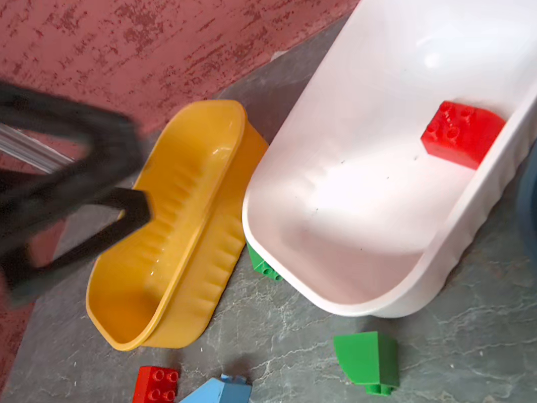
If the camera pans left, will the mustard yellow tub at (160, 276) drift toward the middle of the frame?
yes
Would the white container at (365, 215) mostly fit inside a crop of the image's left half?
no
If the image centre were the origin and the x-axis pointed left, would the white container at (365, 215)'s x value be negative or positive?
negative
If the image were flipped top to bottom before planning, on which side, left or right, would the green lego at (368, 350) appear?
right
